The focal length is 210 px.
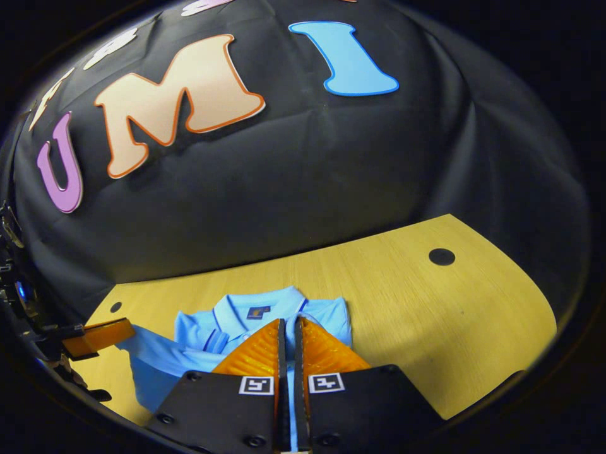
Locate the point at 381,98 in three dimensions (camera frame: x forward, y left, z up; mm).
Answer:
(307, -166, 297)

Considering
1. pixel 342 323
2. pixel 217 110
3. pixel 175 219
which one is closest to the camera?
pixel 342 323

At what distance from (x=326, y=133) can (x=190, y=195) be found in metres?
0.28

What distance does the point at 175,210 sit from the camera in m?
0.34

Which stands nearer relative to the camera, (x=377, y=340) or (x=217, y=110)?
(x=377, y=340)

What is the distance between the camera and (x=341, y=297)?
274mm

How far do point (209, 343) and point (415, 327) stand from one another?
0.999 ft

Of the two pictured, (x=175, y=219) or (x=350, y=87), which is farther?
(x=175, y=219)

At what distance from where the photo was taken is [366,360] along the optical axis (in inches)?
7.39

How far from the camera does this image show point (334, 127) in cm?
32.7

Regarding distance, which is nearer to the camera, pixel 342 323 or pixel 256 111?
pixel 342 323

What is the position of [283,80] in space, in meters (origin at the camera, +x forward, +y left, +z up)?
(0.272, 0.029, 0.302)

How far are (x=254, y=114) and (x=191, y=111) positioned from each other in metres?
0.12

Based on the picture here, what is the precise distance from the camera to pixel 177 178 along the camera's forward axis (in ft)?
1.03

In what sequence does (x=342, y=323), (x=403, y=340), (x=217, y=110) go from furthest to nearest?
(x=217, y=110) > (x=342, y=323) > (x=403, y=340)

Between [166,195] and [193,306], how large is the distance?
25.7 cm

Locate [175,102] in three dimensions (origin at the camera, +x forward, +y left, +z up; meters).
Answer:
(0.242, 0.223, 0.261)

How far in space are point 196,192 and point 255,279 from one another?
226 millimetres

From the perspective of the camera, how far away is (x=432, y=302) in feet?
0.77

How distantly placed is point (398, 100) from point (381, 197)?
25.4 centimetres

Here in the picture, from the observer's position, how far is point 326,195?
1.257 feet

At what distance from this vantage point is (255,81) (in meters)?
0.26

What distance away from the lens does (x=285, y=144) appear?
327mm
